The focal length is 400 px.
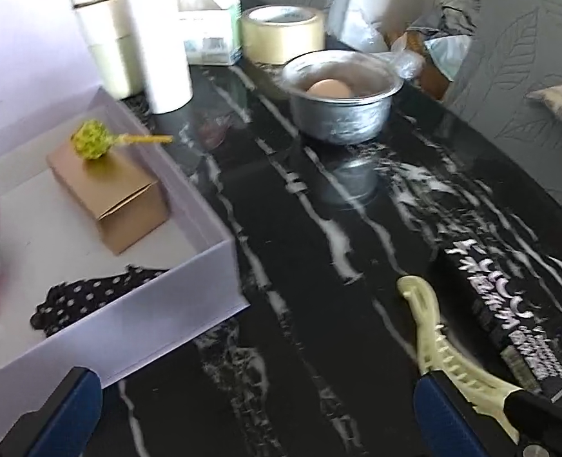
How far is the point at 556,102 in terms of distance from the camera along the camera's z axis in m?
0.333

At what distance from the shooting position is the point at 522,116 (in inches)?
16.99

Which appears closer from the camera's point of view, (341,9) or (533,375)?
(533,375)

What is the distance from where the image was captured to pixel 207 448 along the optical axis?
0.546 ft

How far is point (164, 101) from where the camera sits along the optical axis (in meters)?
0.359

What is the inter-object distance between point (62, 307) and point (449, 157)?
0.312 m

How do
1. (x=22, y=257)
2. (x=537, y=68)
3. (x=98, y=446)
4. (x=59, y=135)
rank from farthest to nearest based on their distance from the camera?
1. (x=537, y=68)
2. (x=59, y=135)
3. (x=22, y=257)
4. (x=98, y=446)

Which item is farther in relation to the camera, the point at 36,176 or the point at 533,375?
the point at 36,176

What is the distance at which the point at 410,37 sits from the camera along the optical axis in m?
1.723

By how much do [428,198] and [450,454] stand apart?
0.739ft

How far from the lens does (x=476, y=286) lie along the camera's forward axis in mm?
207

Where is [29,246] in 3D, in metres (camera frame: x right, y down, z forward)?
(-0.184, 0.010, 0.248)

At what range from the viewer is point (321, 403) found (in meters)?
0.183

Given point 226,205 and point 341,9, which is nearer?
point 226,205

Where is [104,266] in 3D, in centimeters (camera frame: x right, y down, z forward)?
(-11.4, 2.3, 23.6)

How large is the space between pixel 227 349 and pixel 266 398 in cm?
3.5

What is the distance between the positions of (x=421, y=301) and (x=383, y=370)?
43 mm

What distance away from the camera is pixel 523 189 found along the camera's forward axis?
0.967 feet

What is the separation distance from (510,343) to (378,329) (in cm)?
7.7

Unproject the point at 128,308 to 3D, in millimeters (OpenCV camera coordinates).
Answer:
(-67, 35, 162)

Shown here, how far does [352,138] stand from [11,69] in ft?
0.971

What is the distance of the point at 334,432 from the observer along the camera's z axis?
17.2cm

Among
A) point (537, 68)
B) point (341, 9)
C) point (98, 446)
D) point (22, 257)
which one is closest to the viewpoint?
point (98, 446)
